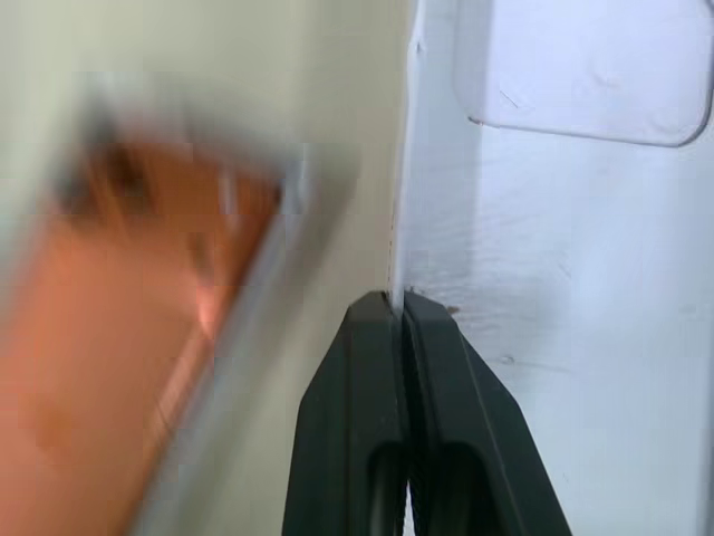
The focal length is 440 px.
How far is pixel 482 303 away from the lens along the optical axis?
112 mm

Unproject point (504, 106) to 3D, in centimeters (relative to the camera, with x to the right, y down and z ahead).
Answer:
(4.1, -4.3, 11.6)

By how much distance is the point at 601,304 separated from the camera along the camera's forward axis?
112mm

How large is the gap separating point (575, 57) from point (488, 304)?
0.07 m

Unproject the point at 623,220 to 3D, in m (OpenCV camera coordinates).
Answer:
(0.072, -0.012, 0.115)

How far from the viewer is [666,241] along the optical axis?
4.51 inches

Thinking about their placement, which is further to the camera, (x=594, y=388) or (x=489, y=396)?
(x=594, y=388)

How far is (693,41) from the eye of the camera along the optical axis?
0.12 meters

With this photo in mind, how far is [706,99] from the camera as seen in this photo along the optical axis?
0.12 m

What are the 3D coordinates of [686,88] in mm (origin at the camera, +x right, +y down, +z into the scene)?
(91, -48, 118)

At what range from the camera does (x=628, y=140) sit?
0.12 m

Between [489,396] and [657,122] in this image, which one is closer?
[489,396]

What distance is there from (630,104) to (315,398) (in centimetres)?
11.4

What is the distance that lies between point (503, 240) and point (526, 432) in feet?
0.20

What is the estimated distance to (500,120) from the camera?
0.381 feet

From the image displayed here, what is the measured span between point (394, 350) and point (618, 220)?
81 mm

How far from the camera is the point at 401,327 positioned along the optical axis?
0.08m

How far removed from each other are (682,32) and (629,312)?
8.2cm

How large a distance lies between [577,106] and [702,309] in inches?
2.44

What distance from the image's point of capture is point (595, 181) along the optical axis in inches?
4.57

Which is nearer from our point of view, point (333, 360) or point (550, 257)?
point (333, 360)
